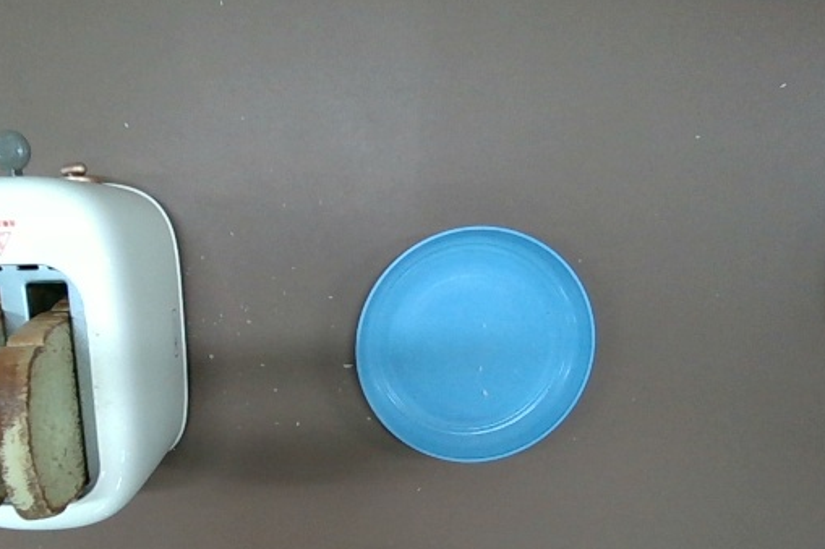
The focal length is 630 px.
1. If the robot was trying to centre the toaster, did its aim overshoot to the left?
no
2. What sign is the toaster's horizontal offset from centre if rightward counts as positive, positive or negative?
negative
